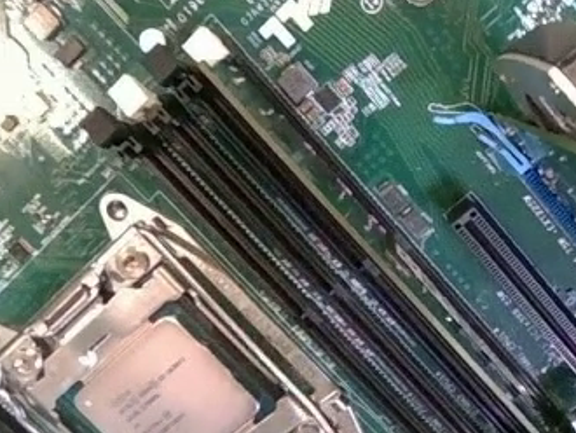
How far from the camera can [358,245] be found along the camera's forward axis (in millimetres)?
178

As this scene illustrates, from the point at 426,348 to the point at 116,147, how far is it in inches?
3.85

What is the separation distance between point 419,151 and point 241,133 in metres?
0.045

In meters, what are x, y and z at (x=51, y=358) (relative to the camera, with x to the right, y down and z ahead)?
(-0.067, 0.040, 0.192)

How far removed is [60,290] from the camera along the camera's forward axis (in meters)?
0.194

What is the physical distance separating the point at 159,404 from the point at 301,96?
0.093 m

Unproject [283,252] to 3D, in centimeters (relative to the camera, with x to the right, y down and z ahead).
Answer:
(-0.1, 1.0, 17.9)

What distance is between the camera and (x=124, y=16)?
0.571 feet

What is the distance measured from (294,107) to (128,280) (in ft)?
0.210

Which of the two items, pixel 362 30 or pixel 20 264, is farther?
pixel 20 264

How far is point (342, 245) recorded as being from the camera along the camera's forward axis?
0.584ft

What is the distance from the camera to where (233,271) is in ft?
0.611

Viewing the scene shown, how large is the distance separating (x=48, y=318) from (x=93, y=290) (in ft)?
0.053

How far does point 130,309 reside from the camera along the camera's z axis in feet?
0.608

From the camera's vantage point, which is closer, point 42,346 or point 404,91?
point 404,91

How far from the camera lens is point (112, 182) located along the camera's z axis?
18.5 centimetres

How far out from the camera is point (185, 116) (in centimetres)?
17.4

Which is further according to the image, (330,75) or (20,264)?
(20,264)

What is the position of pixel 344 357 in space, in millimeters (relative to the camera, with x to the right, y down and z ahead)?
(16, 39, 185)

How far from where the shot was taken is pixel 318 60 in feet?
0.565

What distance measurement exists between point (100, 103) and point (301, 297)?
0.072 meters
